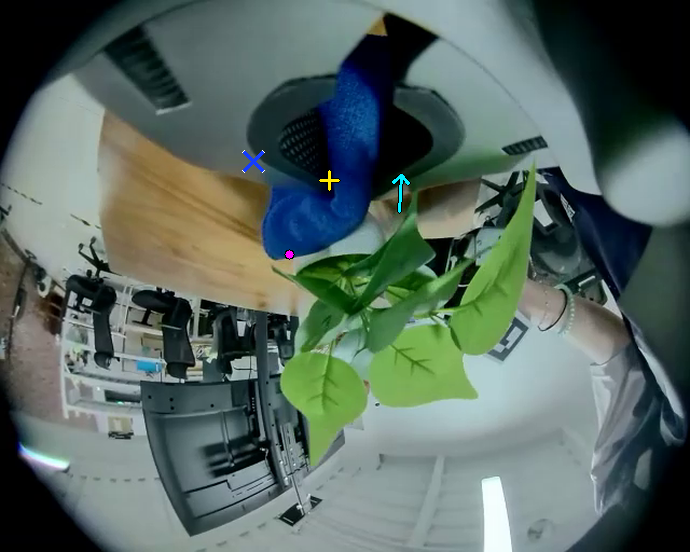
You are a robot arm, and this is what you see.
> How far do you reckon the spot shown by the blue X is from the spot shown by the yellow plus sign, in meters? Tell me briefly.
~0.036 metres
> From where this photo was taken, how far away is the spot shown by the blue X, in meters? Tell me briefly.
0.045 metres, roughly.
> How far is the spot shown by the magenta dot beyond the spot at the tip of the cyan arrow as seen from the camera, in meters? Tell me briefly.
Just about 0.049 metres.
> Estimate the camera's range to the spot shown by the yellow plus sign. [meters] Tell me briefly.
It's 0.071 metres away.
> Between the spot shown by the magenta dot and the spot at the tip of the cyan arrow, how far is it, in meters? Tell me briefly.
About 0.082 metres.
